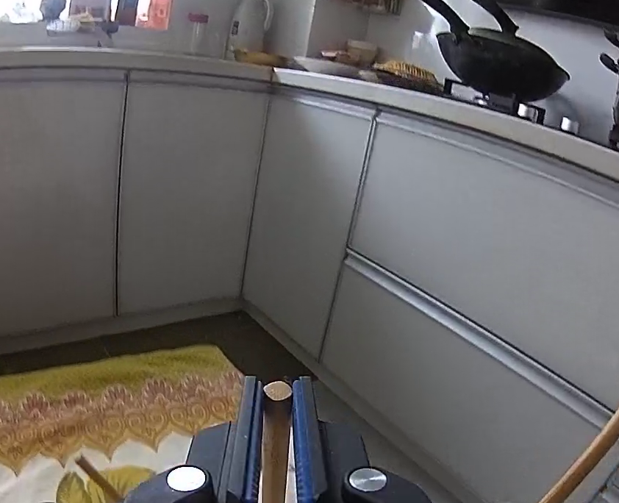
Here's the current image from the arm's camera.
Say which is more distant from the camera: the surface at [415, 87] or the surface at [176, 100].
The surface at [415, 87]
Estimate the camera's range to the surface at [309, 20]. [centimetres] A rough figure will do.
143 centimetres
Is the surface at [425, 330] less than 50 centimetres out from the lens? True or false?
False
